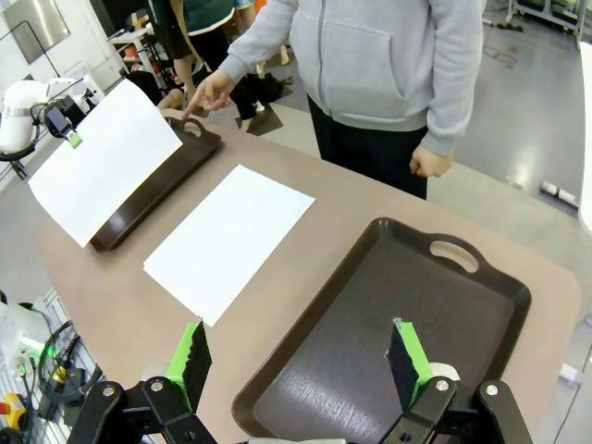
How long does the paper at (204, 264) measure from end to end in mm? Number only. 296
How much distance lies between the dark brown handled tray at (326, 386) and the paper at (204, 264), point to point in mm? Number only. 306
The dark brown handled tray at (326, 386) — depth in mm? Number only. 422
